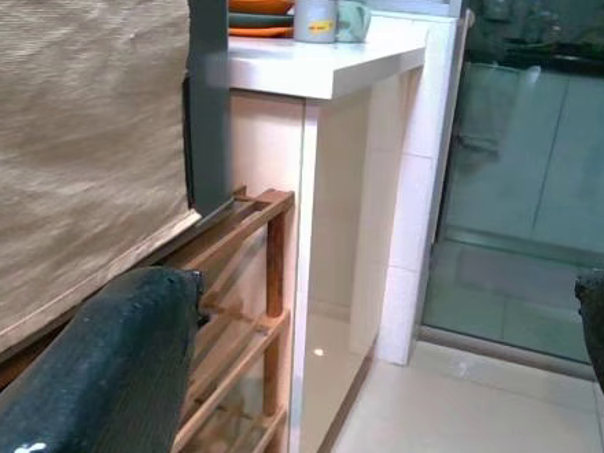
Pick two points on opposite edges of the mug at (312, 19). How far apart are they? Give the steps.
Real size ≈ 7.5 cm
Edges: (294, 19), (337, 19)
Apparent size = 337 − 294 = 43 px
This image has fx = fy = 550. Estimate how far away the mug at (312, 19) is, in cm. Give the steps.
Depth = focal length × real size ÷ apparent size = 550 × 7.5 ÷ 43 = 95.9 cm
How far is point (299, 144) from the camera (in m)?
0.691
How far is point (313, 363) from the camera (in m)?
0.857
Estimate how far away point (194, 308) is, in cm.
9.6
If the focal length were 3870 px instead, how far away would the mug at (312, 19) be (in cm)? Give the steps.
Depth = focal length × real size ÷ apparent size = 3870 × 7.5 ÷ 43 = 675.0 cm
